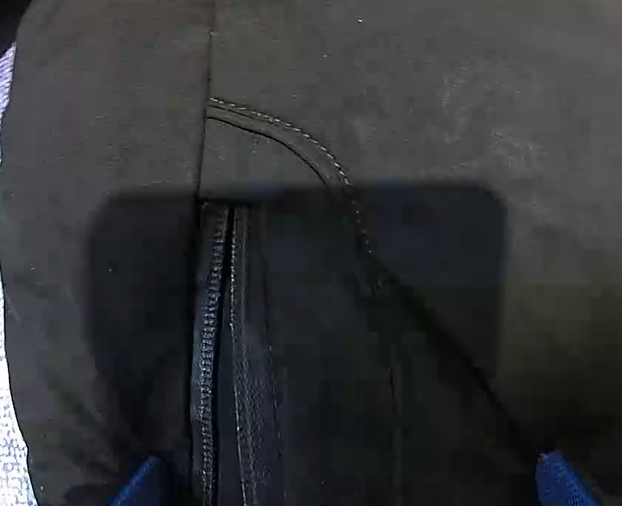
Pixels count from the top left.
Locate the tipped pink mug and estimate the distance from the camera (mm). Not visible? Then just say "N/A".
N/A

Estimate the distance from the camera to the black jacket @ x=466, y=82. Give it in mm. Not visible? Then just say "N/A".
125 millimetres

